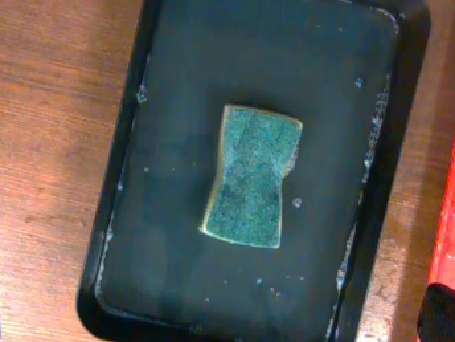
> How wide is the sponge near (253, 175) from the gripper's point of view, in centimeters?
Approximately 4.7 cm.
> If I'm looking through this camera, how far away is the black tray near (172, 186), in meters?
Approximately 0.316 m.
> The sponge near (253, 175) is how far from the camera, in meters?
Approximately 0.302 m.
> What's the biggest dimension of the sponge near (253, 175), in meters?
Approximately 0.096 m.
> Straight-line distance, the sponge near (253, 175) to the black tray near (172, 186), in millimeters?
Approximately 60 mm.
